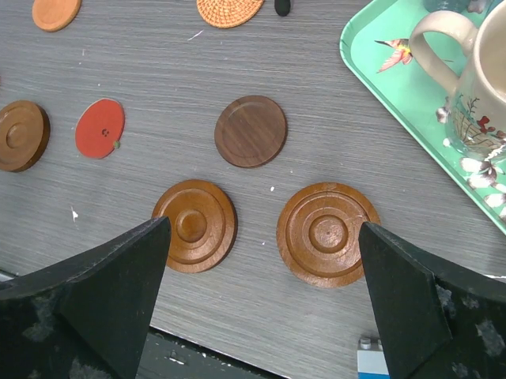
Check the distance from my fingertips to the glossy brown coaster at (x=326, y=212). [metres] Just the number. 0.221
